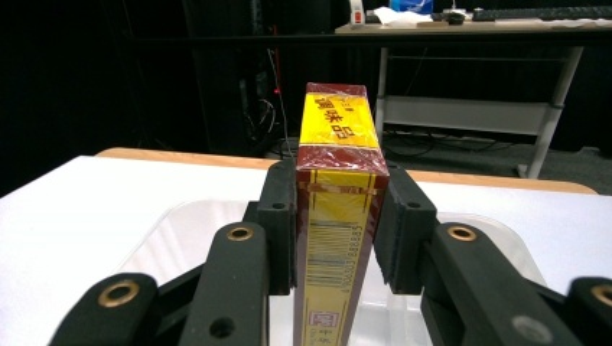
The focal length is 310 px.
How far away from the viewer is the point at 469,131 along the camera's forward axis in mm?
1935

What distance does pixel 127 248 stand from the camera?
0.33m

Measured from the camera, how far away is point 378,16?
3.956ft

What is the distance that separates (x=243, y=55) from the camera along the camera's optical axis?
1723 mm

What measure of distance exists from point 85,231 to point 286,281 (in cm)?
38.0

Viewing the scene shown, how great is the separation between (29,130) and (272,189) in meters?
1.28

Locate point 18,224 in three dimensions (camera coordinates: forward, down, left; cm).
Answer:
(38.4, 6.4, 35.4)

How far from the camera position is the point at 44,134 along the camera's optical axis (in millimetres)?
1046

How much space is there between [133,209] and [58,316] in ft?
0.49

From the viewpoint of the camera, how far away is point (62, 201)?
16.60 inches

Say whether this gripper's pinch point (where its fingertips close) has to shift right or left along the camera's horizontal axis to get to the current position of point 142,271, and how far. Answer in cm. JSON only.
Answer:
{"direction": "left", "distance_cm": 11.4}

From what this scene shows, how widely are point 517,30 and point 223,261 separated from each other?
3.709 feet

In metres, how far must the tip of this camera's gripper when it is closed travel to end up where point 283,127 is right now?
2.05

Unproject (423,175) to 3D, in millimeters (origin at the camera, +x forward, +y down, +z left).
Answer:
(453, 4, -171)

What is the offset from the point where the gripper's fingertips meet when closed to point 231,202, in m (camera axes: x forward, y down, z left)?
(0.130, 0.017, 0.066)

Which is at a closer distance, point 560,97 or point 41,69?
point 41,69

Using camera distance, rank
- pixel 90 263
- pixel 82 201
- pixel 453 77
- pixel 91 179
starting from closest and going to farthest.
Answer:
pixel 90 263 → pixel 82 201 → pixel 91 179 → pixel 453 77

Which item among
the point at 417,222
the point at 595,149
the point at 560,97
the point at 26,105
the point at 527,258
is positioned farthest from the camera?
the point at 595,149

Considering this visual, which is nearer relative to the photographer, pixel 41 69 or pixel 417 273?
pixel 417 273

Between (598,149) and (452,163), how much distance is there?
0.87 metres

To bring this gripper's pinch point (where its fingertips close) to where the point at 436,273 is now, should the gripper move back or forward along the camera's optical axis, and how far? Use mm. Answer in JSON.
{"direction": "back", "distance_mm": 42}

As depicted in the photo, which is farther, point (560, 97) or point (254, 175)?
point (560, 97)

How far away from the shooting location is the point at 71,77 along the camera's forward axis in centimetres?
110.2

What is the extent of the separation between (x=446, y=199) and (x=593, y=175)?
184.3 cm

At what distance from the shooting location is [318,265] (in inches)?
3.93

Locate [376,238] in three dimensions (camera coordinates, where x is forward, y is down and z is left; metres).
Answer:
(0.094, 0.020, -0.021)

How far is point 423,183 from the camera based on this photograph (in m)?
0.41
